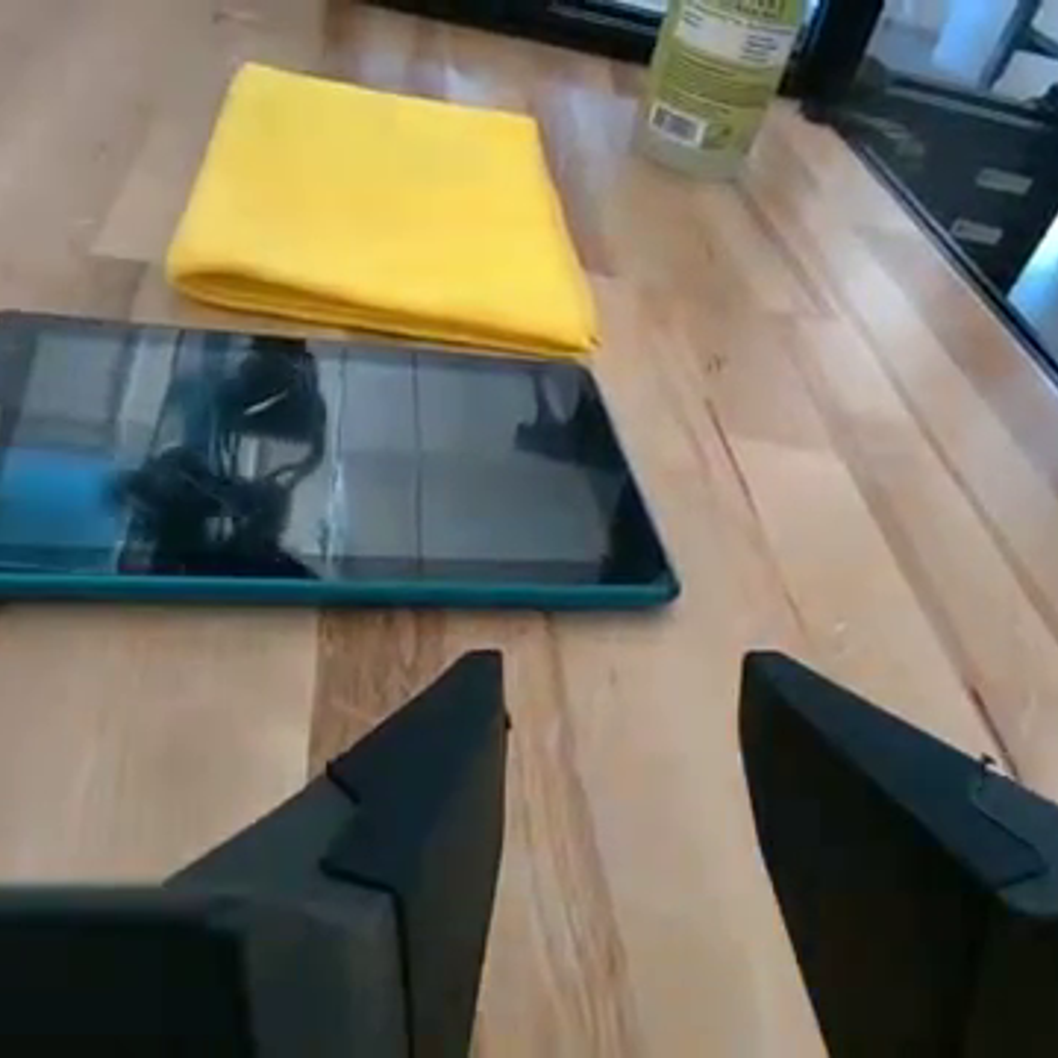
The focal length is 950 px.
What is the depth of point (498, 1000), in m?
0.181
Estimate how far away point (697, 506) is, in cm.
31.5
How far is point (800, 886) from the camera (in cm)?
8.8
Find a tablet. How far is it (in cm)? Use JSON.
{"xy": [174, 465], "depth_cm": 25.9}
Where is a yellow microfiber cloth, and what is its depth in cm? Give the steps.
Position in the image: (371, 221)
Edge pixels: (198, 178), (569, 240)
Span in the image = √((569 − 198)² + (240 − 178)²) = 376 px
True span ≈ 15.3 cm
Depth = focal length × true span / span in the image = 950 × 15.3 / 376 = 38.7 cm
